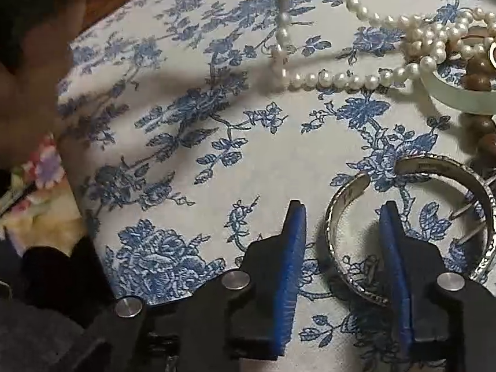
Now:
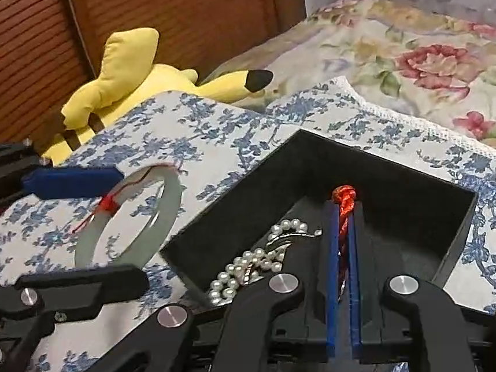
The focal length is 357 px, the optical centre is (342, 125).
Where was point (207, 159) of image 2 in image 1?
out of view
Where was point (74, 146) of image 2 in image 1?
out of view
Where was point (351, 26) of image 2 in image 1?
out of view
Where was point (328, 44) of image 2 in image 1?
out of view
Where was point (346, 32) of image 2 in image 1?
out of view
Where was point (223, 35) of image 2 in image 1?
out of view
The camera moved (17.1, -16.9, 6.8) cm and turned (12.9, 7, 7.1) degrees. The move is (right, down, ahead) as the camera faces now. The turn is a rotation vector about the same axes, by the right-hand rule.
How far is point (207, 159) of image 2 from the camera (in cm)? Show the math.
In image 1: out of view, so can't triangulate
Depth ~ 31.8 cm
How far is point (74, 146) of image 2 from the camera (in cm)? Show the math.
In image 1: out of view, so can't triangulate
Depth ~ 50.0 cm
